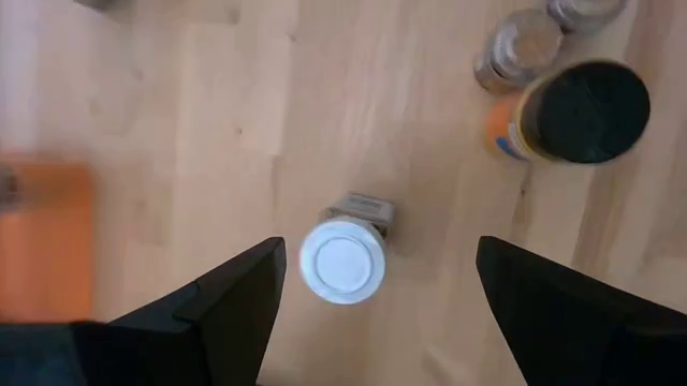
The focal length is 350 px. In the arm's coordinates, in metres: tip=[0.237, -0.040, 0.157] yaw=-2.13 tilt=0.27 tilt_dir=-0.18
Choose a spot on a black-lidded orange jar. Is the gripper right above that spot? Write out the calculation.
Black-lidded orange jar: pixel (585, 107)
Spot straight below the gripper: (382, 205)
Error right in the image ≈ 0.088 m
Error up in the image ≈ 0.052 m
Image right, in the arm's axes = (cos(yaw), sin(yaw)) = (cos(-2.13), sin(-2.13)) = (-0.531, -0.848)
Image up, in the arm's axes = (-sin(yaw), cos(yaw)) = (0.848, -0.531)
Move = error right · image right + error up · image up = 0.088 · (-0.531, -0.848) + 0.052 · (0.848, -0.531) = (-0.003, -0.102) m
New position = tip + move = (0.237, -0.040) + (-0.003, -0.102) = (0.234, -0.142) m
Length of the move = √((-0.003)² + (-0.102)²) = 0.102 m
Lined up (within 0.02 m)? 0.102 ≥ 0.02, so no
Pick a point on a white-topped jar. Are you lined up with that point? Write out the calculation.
White-topped jar: pixel (341, 261)
Spot straight below the gripper: (382, 205)
Error right in the image ≈ -0.019 m
Error up in the image ≈ -0.020 m
Image right, in the arm's axes = (cos(yaw), sin(yaw)) = (cos(-2.13), sin(-2.13)) = (-0.531, -0.848)
Image up, in the arm's axes = (-sin(yaw), cos(yaw)) = (0.848, -0.531)
Move = error right · image right + error up · image up = -0.019 · (-0.531, -0.848) + (-0.020) · (0.848, -0.531) = (-0.007, 0.027) m
New position = tip + move = (0.237, -0.040) + (-0.007, 0.027) = (0.230, -0.013) m
Length of the move = √((-0.007)² + 0.027²) = 0.028 m
Lined up (within 0.02 m)? 0.028 ≥ 0.02, so no
